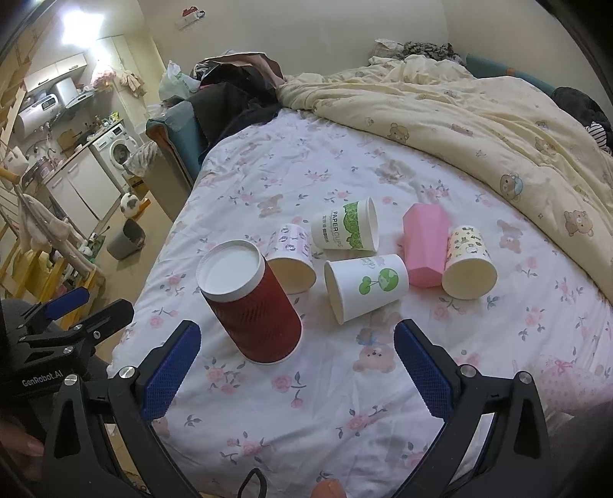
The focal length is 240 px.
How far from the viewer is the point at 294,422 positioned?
0.188m

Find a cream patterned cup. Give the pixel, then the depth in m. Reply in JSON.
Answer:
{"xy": [467, 262], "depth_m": 0.204}

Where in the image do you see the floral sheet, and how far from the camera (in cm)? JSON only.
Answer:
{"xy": [306, 391], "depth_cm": 21.4}

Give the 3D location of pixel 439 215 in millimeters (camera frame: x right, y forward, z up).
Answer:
(184, 261, 51)

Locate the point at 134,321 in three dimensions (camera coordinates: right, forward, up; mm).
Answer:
(-245, 283, -101)

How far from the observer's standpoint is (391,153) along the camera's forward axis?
462mm

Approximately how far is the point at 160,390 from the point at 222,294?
0.341ft

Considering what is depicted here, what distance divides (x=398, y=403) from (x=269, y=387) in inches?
5.33

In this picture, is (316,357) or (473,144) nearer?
(316,357)

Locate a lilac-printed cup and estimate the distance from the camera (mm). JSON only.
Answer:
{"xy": [290, 259], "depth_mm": 263}

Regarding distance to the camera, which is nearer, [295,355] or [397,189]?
[295,355]

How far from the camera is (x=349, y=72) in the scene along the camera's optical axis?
3.245ft

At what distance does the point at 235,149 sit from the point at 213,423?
65.8 cm

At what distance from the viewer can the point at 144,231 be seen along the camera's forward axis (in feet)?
4.729

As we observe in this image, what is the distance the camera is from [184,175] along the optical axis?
0.589m

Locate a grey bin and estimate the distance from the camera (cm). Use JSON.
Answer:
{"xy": [127, 239], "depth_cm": 121.5}

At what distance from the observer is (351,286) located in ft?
0.726

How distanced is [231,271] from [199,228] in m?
0.272

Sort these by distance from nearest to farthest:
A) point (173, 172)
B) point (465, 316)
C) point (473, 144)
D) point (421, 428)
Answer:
point (421, 428) → point (465, 316) → point (473, 144) → point (173, 172)

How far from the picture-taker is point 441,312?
234mm

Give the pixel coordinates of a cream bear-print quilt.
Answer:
[479, 115]

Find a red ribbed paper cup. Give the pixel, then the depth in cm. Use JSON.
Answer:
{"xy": [251, 302], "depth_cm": 17.8}

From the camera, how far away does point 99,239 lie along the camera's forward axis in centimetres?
162.9
